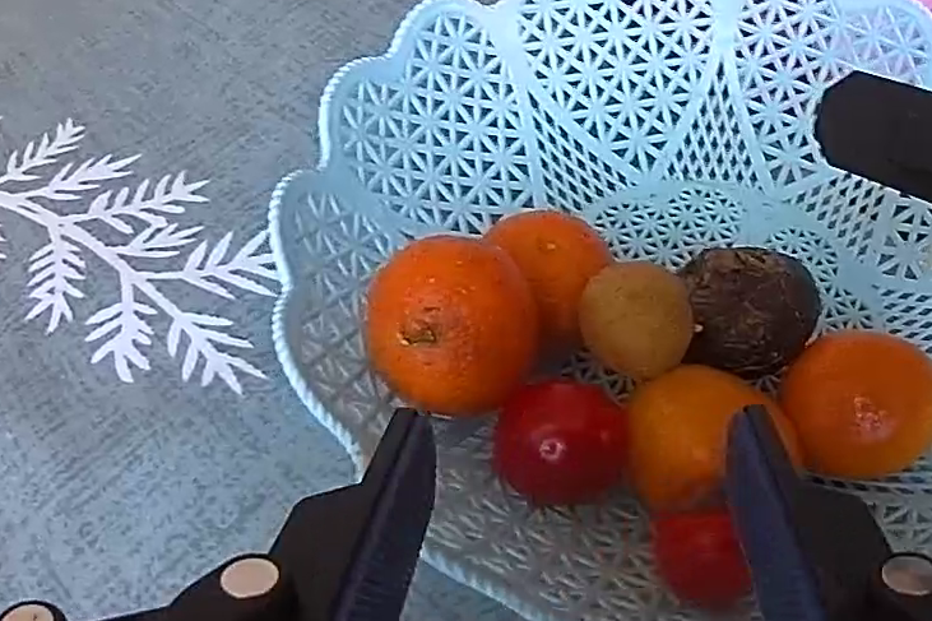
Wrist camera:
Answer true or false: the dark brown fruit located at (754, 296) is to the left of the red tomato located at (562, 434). false
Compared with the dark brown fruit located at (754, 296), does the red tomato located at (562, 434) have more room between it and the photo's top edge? yes
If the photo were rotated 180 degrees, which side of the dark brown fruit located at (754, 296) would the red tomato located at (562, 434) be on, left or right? right
